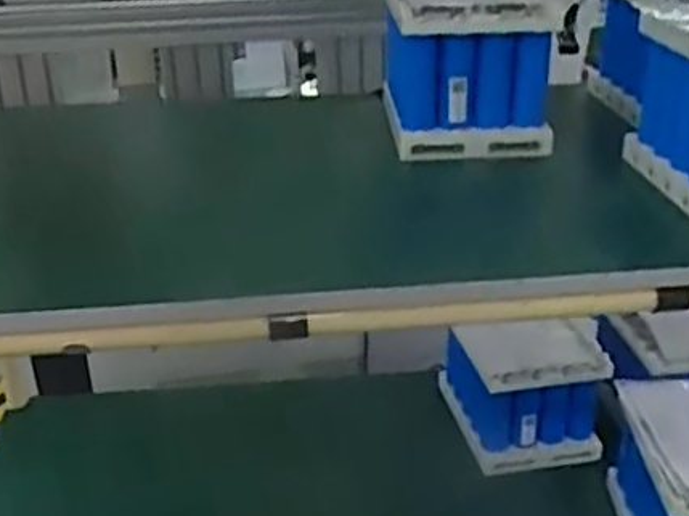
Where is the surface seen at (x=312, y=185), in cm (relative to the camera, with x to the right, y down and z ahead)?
(-4.7, -10.6, 134.6)

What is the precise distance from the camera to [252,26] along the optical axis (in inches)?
56.36

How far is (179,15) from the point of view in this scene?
1.404 m

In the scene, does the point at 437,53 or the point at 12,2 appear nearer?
the point at 437,53

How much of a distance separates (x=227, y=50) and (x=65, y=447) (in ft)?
2.228

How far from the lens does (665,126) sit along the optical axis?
35.99 inches

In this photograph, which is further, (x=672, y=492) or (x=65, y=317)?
(x=672, y=492)

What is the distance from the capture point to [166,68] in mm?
1470

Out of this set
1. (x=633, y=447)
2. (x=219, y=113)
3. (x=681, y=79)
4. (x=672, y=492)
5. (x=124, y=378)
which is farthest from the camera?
(x=124, y=378)

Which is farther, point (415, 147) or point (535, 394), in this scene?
point (535, 394)

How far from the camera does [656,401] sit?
1119 millimetres

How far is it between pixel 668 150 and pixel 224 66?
80.5 centimetres

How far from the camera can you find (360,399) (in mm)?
1421

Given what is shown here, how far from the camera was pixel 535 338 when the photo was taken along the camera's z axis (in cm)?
115.4

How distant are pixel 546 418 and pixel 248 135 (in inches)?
22.15

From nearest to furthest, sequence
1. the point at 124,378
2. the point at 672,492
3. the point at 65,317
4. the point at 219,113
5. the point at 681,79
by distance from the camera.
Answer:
1. the point at 65,317
2. the point at 681,79
3. the point at 672,492
4. the point at 219,113
5. the point at 124,378

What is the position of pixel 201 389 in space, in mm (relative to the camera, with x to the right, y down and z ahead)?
(-225, 208, 1429)

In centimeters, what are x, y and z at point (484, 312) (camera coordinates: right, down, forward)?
(11.6, 4.6, 75.2)

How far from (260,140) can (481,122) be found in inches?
14.62

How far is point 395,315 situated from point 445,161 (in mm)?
322

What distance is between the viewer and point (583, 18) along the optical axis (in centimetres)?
124.9

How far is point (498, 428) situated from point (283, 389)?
1.264 feet

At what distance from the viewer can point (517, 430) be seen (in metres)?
1.205
